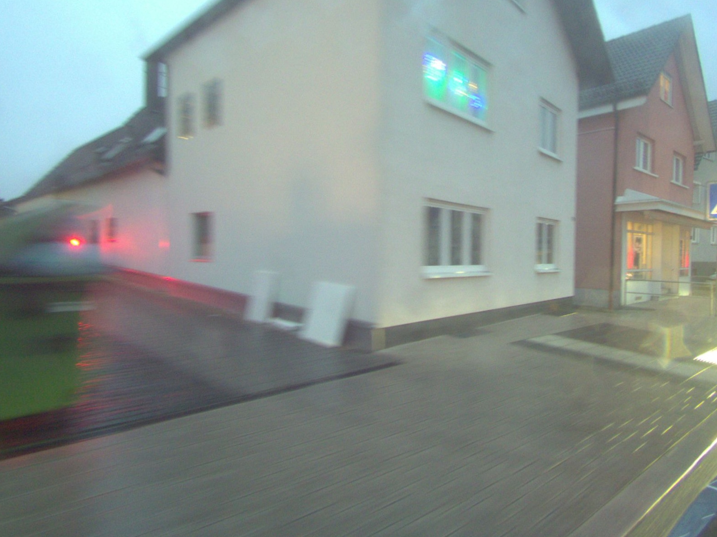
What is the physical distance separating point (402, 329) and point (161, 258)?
7.77 meters

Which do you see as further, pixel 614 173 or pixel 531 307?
pixel 614 173

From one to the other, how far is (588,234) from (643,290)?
2.87 meters

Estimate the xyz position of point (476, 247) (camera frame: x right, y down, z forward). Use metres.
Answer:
(2.43, -0.41, 9.28)

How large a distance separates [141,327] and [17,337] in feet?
14.6

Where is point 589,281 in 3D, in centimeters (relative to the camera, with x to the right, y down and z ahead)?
(835, 45, 1630)

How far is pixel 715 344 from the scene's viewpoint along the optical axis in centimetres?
808

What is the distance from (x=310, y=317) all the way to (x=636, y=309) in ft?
41.2

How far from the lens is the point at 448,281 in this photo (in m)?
7.89

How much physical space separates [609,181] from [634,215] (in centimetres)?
143

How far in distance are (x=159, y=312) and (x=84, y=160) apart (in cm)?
1425

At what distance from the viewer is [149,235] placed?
12.4 metres

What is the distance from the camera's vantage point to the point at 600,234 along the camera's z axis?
16.0 metres

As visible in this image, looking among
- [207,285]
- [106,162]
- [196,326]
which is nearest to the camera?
[196,326]

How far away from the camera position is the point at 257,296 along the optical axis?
28.1ft

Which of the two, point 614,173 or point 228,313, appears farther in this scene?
point 614,173

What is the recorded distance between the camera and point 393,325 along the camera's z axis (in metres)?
6.82

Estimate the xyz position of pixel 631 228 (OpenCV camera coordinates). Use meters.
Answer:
(9.40, -1.33, 15.50)

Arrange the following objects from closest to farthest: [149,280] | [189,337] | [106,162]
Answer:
[189,337] < [149,280] < [106,162]

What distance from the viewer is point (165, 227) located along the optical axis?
11.7 meters

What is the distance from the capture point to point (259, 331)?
748 centimetres

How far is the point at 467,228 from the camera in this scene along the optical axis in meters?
8.44

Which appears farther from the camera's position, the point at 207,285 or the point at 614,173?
the point at 614,173
